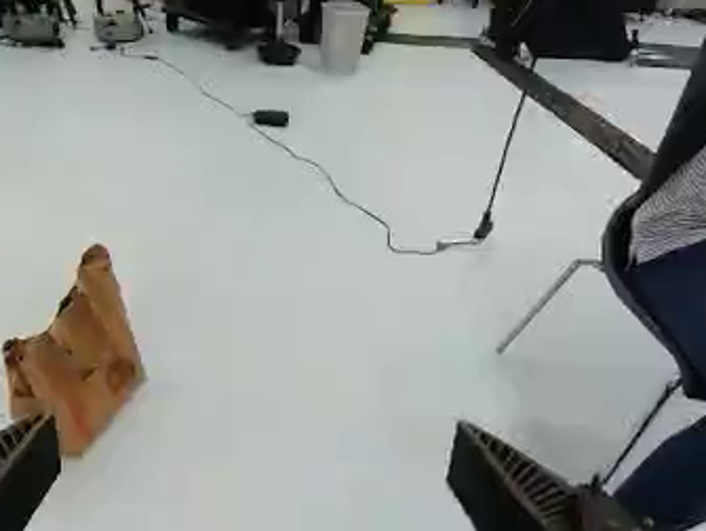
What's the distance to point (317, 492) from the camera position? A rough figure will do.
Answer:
Close to 4 feet.
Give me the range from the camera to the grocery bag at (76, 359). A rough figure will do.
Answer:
I'd say 3 feet.
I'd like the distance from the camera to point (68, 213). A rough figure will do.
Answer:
6 feet from the camera.
